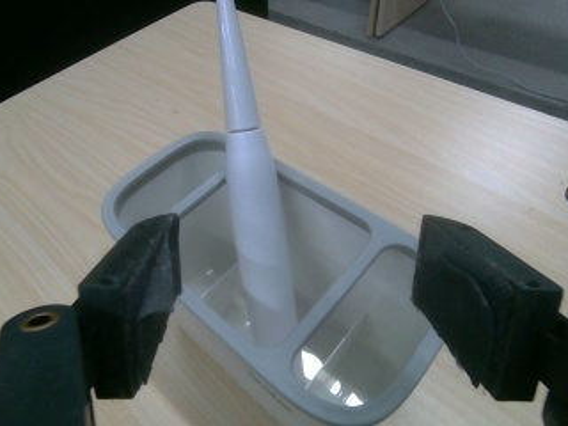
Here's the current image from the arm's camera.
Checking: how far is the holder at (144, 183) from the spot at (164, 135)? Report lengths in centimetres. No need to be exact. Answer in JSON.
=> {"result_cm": 19}
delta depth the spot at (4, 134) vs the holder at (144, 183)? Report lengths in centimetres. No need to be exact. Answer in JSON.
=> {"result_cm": 19}
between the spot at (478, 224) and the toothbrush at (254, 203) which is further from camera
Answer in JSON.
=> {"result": "spot at (478, 224)"}
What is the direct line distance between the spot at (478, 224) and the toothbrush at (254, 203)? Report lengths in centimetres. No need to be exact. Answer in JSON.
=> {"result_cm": 20}
